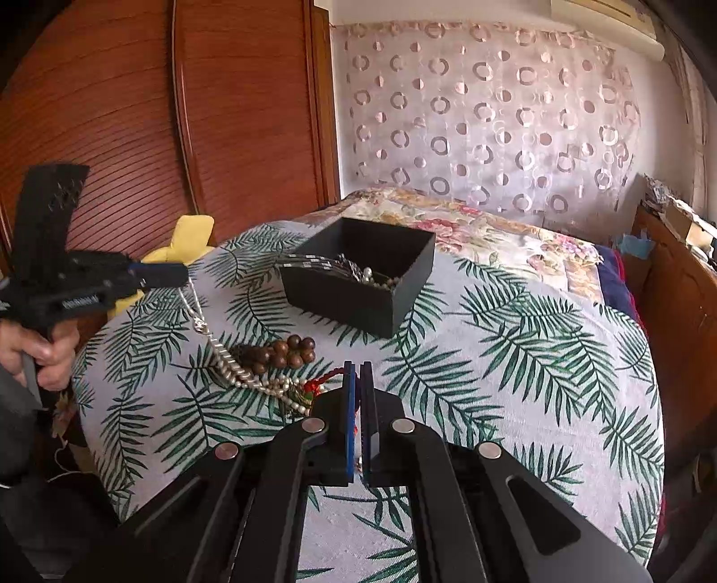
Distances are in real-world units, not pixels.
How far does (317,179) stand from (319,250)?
3.914ft

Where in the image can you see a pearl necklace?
(216, 345)

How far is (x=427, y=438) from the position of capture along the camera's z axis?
0.238ft

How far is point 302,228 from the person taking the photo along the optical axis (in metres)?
0.482

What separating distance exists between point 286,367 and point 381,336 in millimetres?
91

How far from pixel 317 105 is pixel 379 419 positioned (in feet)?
4.797

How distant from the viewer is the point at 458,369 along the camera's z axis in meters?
0.220

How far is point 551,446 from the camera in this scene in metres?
0.148

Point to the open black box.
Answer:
[359, 276]

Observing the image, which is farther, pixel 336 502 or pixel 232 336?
pixel 232 336

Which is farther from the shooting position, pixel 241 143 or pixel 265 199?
pixel 265 199

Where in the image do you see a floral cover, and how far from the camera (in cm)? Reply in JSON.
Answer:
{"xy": [493, 229], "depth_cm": 112.4}

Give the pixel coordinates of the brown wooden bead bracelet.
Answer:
[280,352]

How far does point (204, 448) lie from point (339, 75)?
8.290 feet

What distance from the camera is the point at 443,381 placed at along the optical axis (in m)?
0.212

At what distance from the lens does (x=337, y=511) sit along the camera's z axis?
0.137 metres

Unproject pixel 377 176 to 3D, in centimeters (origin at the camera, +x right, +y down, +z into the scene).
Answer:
(16.9, -105.6, 215.3)

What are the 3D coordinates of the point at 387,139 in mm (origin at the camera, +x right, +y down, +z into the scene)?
(242, -1295, 1917)

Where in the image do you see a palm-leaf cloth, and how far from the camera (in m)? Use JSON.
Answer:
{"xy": [516, 350], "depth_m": 0.229}

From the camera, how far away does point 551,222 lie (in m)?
1.596

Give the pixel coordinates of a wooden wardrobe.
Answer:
[135,112]

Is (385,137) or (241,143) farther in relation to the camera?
(385,137)

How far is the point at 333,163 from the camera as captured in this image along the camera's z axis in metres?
2.152
